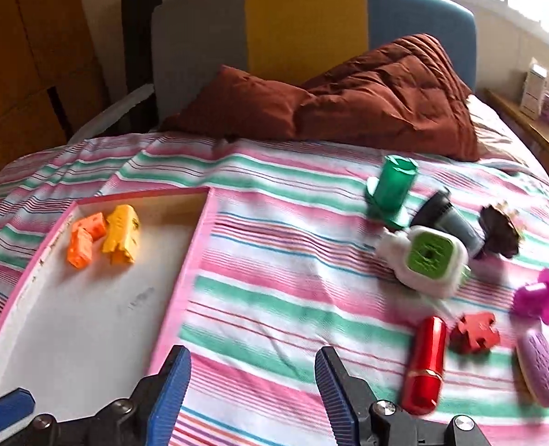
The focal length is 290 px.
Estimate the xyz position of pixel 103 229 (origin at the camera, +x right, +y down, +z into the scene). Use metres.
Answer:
(-0.186, 0.000, 0.272)

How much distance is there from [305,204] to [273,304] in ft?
0.414

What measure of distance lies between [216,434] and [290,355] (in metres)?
0.074

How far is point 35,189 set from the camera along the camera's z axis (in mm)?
412

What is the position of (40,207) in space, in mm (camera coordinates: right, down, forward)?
(-385, -47, 358)

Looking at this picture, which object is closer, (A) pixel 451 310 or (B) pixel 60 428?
(B) pixel 60 428

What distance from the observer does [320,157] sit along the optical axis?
0.371 metres

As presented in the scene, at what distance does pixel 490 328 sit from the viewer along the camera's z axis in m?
0.173

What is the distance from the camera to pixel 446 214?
228 millimetres

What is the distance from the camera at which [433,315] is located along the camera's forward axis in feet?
0.657

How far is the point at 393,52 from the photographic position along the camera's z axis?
0.491 metres

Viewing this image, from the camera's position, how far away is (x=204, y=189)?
10.45 inches

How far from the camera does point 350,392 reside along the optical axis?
0.079 metres

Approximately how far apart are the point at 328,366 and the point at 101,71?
65.65 inches

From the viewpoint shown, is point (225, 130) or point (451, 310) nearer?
point (451, 310)

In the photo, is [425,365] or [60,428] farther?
[425,365]

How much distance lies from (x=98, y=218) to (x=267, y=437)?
0.887ft
